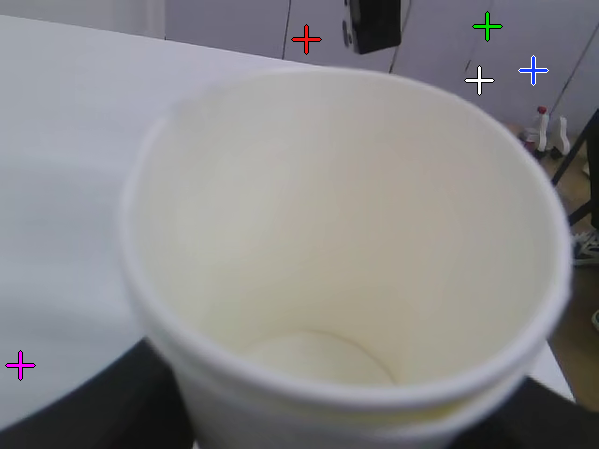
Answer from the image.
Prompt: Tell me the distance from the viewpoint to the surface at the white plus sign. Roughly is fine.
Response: 1.5 m

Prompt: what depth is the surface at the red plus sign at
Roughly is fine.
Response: 1.3 m

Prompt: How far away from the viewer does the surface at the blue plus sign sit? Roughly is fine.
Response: 1.5 m

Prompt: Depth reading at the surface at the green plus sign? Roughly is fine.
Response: 1.4 m

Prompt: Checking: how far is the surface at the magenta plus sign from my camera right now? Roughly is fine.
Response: 0.2 m

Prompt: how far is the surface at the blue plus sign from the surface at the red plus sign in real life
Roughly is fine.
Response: 0.8 m

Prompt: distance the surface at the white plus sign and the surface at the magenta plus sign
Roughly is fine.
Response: 1.6 m

